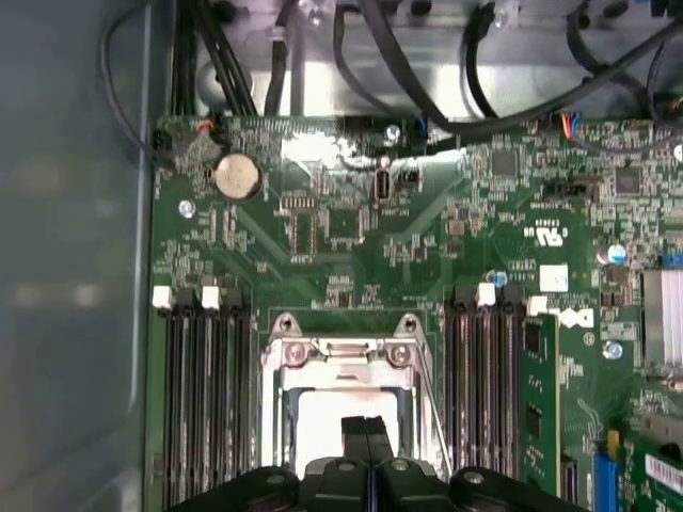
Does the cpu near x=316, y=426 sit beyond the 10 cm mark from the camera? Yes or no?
Yes
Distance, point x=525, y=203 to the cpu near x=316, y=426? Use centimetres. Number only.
13.7
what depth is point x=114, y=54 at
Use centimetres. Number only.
16.4
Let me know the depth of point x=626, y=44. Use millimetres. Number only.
214
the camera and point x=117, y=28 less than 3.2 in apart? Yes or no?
No
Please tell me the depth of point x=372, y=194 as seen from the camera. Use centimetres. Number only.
19.5
